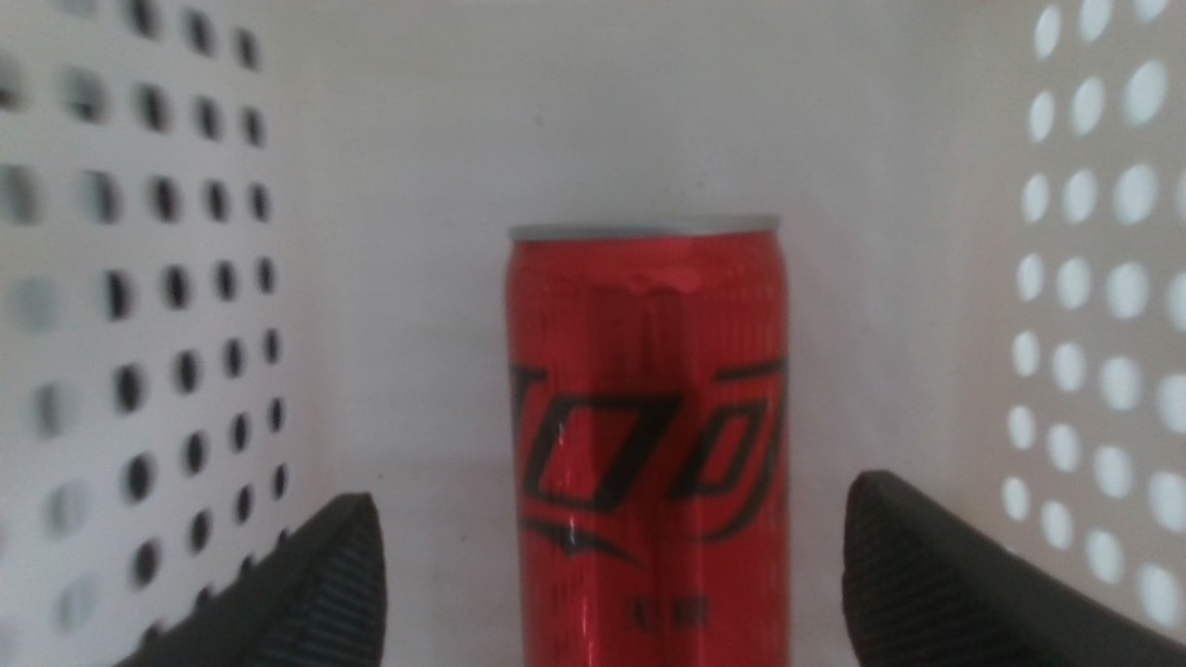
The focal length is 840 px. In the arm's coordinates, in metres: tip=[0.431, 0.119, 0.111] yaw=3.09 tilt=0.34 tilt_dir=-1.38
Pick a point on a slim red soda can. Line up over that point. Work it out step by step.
Slim red soda can: pixel (647, 445)
Going straight down, the gripper lands at: (637, 486)
Error right in the image ≈ 0.003 m
Error up in the image ≈ 0.007 m
Image right, in the arm's axes = (cos(yaw), sin(yaw)) = (cos(3.09), sin(3.09)) = (-0.999, 0.052)
Image up, in the arm's axes = (-sin(yaw), cos(yaw)) = (-0.052, -0.999)
Move = error right * image right + error up * image up = 0.003 * (-0.999, 0.052) + 0.007 * (-0.052, -0.999) = (-0.003, -0.007) m
Goal = tip + move = (0.431, 0.119) + (-0.003, -0.007) = (0.428, 0.112) m
Distance to move = sqrt((-0.003)^2 + (-0.007)^2) = 0.008 m
Lined up to begin with (within 0.02 m)? 0.008 < 0.02, so yes
